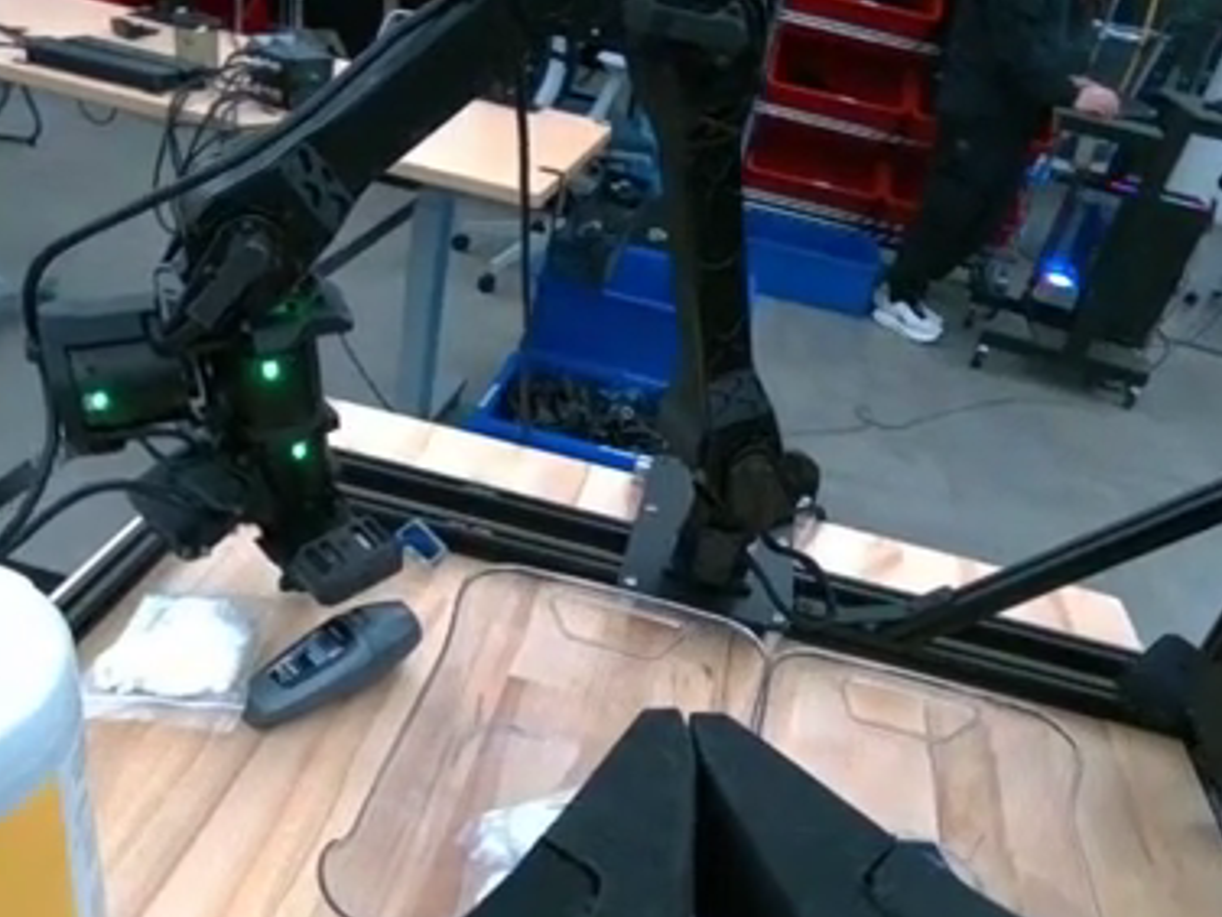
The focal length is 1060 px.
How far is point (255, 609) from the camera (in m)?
0.682
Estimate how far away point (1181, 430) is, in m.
3.766
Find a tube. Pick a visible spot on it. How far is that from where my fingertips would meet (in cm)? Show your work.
Where the fingertips would meet: at (691, 768), depth ≈ 11.0 cm
Tube: at (339, 655), depth ≈ 61.5 cm
Ahead = object depth - fingertip depth = 61.5 - 11.0 = 50.5 cm
Right of the fingertips ≈ -15.8 cm
Down from the fingertips ≈ 2.2 cm
Total distance = √(ahead² + right² + down²) = √(50.5² + (-15.8)² + 2.2²) = 53.0 cm
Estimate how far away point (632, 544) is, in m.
0.795
